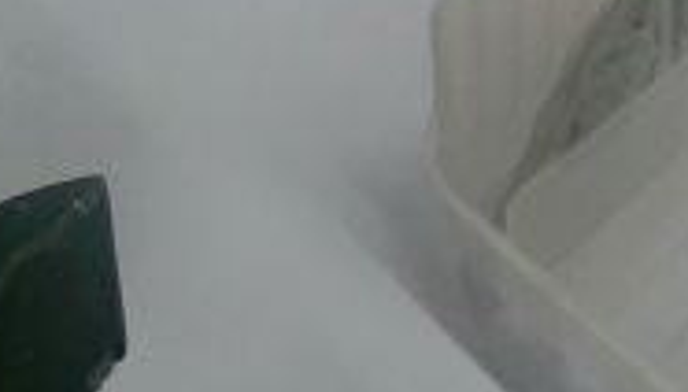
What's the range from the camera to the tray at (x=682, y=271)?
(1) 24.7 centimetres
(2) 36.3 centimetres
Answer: 1
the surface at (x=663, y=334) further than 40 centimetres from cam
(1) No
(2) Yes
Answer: 1
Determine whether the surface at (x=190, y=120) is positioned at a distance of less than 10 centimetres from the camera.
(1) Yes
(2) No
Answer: 2
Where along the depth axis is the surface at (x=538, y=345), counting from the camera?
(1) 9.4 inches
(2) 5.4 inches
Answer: 1
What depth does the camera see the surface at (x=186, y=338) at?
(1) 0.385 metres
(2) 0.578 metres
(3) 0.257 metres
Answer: 3
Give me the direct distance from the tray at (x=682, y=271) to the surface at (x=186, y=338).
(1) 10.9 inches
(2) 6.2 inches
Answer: 2
